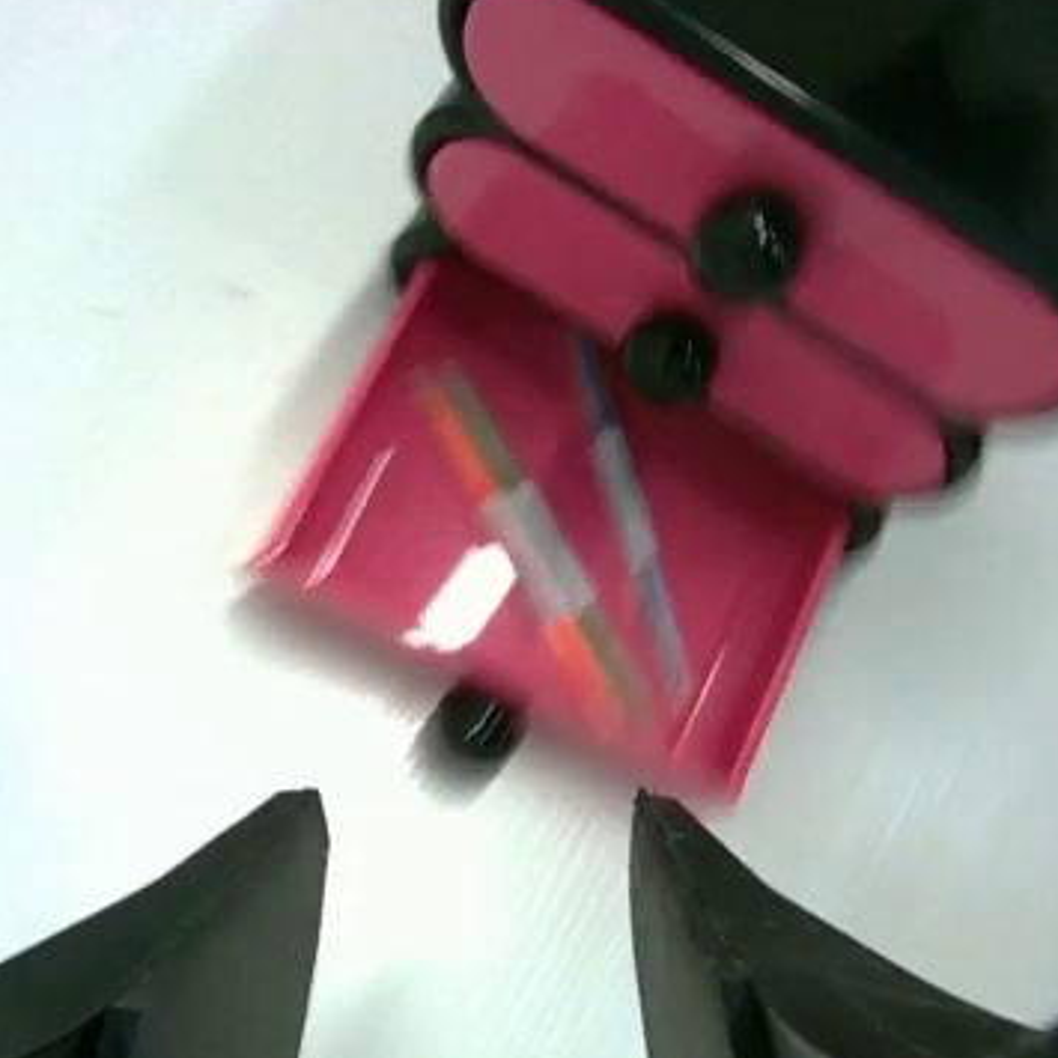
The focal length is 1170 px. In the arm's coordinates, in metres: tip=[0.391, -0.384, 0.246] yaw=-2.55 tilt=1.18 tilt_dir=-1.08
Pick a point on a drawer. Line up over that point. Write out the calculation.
Drawer: at (573, 78)
Spot straight below the gripper: (325, 948)
Gap right in the picture ≈ 0.040 m
Gap up in the picture ≈ 0.198 m
Picture right, in the arm's axes = (cos(yaw), sin(yaw)) = (cos(-2.55), sin(-2.55)) = (-0.830, -0.558)
Picture up, in the arm's axes = (-sin(yaw), cos(yaw)) = (0.558, -0.830)
Move = gap right × picture right + gap up × picture up = 0.040 × (-0.830, -0.558) + 0.198 × (0.558, -0.830) = (0.077, -0.187) m
Target = tip + move = (0.391, -0.384) + (0.077, -0.187) = (0.468, -0.571) m
Distance to move = √(0.077² + (-0.187)²) = 0.202 m
Lined up before the move (within 0.02 m)? 0.202 ≥ 0.02, so no
